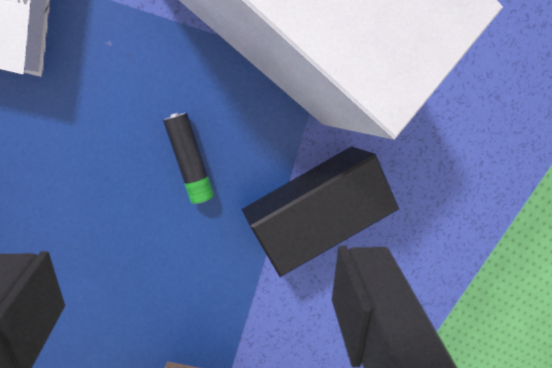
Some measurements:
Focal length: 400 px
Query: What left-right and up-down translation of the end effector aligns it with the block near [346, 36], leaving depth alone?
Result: Right: 4.9 centimetres / up: 4.0 centimetres
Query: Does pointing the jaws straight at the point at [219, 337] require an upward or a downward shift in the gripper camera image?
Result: Down
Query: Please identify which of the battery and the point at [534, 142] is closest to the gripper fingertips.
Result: The battery
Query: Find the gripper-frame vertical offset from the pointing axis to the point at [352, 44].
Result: Up: 3.8 centimetres
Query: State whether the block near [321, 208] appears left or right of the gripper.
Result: Right
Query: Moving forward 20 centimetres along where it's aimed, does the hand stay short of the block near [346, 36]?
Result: Nope
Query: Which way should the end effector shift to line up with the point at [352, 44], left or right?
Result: Right
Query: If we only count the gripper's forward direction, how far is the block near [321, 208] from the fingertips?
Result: Roughly 11.9 centimetres
